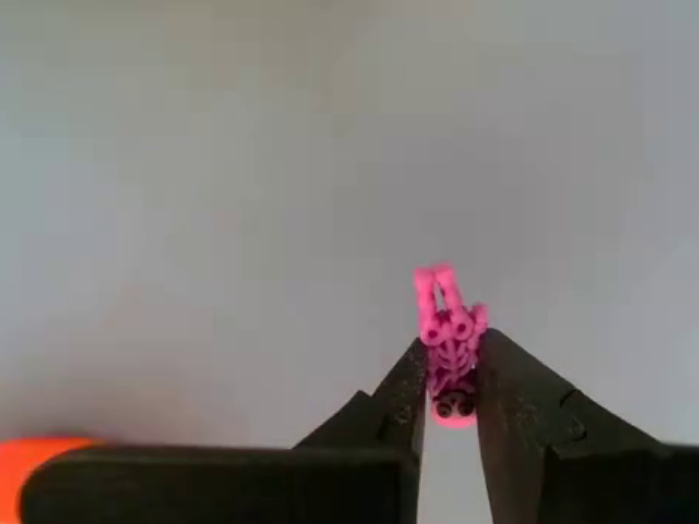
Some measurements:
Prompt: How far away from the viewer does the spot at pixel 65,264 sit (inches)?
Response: Approx. 5.9 inches

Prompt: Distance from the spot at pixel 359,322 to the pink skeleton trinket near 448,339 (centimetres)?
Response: Approx. 5.9 centimetres

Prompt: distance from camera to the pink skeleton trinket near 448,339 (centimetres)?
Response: Approx. 9.6 centimetres

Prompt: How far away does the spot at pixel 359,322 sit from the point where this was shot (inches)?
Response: Approx. 6.0 inches

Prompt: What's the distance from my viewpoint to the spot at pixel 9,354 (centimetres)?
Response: Approx. 15.8 centimetres

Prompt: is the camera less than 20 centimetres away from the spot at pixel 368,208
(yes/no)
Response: Yes

